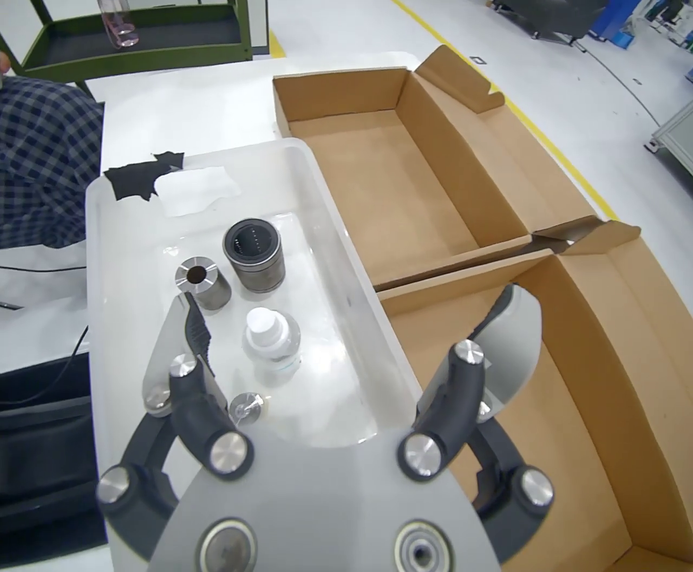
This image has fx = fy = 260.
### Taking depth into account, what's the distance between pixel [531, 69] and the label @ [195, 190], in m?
3.186 m.

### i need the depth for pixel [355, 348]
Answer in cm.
26.5 cm.

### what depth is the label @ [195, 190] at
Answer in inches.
10.1 in.

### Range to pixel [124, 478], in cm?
6.4 cm.

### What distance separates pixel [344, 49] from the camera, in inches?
66.8 in.

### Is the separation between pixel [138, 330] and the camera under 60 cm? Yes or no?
Yes.

